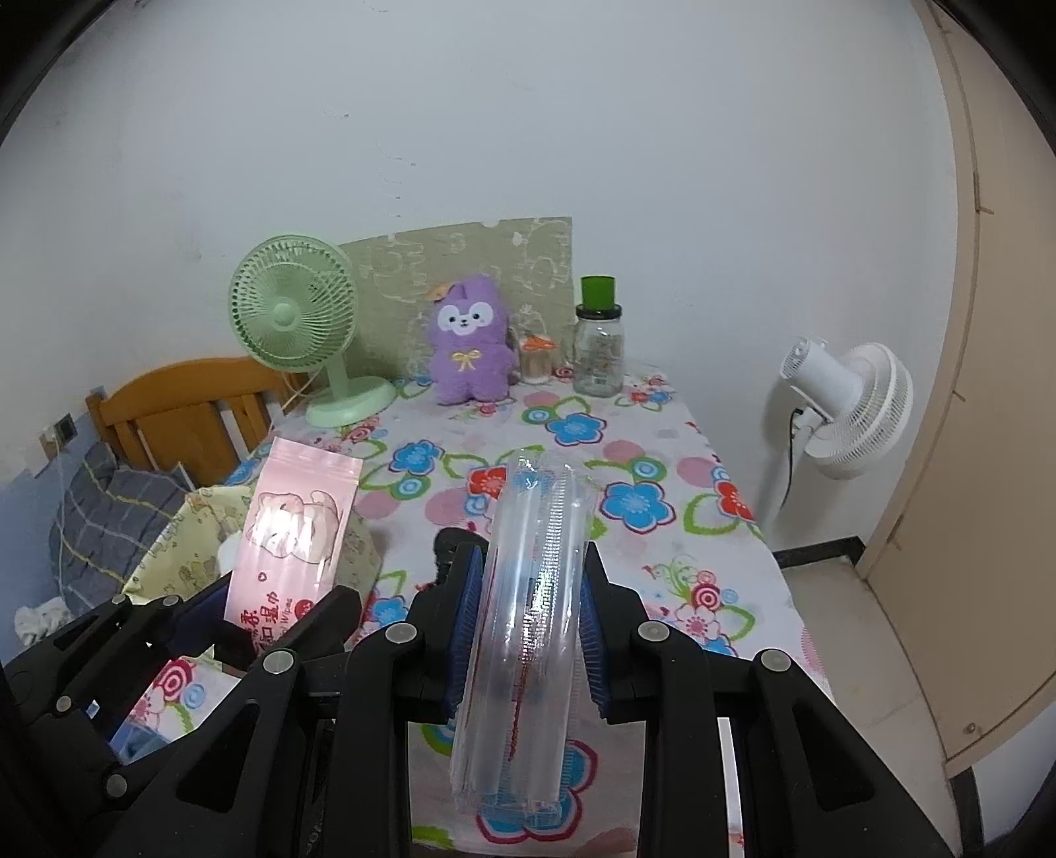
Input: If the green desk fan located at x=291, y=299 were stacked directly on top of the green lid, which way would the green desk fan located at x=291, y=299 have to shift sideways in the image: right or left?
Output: right
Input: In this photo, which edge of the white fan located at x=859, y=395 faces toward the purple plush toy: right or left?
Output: left
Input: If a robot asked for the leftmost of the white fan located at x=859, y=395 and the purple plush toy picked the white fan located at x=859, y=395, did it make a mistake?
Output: yes
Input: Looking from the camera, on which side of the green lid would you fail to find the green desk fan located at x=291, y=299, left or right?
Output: right
